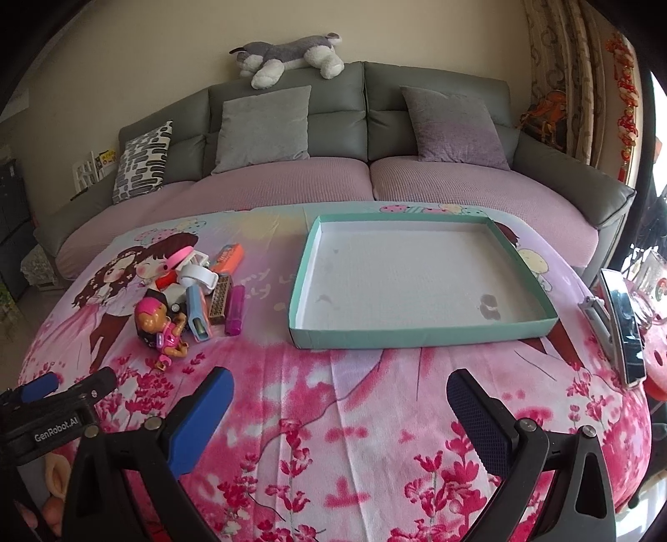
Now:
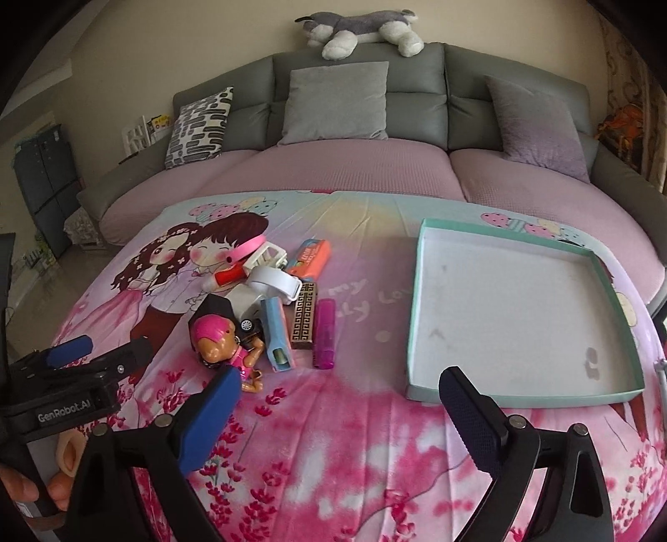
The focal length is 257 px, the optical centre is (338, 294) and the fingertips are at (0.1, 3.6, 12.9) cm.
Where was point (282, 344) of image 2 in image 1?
[199, 314]
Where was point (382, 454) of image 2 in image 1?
[276, 390]
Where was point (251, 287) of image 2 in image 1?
[181, 284]
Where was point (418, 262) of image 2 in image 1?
[306, 247]
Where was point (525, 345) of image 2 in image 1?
[410, 299]
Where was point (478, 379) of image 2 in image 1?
[361, 328]
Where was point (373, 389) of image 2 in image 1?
[270, 343]
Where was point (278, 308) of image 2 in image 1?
[197, 291]
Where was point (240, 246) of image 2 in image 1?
[173, 255]
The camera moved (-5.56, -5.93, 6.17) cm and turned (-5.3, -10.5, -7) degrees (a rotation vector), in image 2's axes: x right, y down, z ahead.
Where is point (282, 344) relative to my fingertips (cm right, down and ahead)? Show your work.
Match in image 1: (199, 314)
Lens distortion: noticeable, but triangulation still works here
Without the rotation = (199, 314) rotated by (5.3, 10.5, 7) degrees = (255, 277)
Shift in y = 277 − 344 = -67 px
Pixels from centre = 277 − 294 = -17 px
Depth = (focal length × move down − pixels from centre × move ahead) / shift = (257 × (-5.93) − (-17) × 6.17) / (-67) = (-1524.01 − (-104.89)) / (-67) = -1419.12 / (-67) = 21.2 cm
Right of the camera ≈ -4.8 cm
Down from the camera ≈ 4.2 cm
Offset = (right, down, depth) − fingertips = (-4.8, 4.2, 21.2) − (0.1, 3.6, 12.9) = (-4.9, 0.6, 8.3) cm
Is that point where the fingertips would close? no
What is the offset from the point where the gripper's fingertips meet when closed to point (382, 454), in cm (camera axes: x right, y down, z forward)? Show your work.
Match in image 1: (276, 390)
Lens distortion: too large to triangulate
Depth ≈ 16.2 cm
Right of the camera ≈ 3.3 cm
Down from the camera ≈ 11.9 cm
Offset = (right, down, depth) − fingertips = (3.3, 11.9, 16.2) − (0.1, 3.6, 12.9) = (3.2, 8.3, 3.3) cm
Is that point where the fingertips would close? no
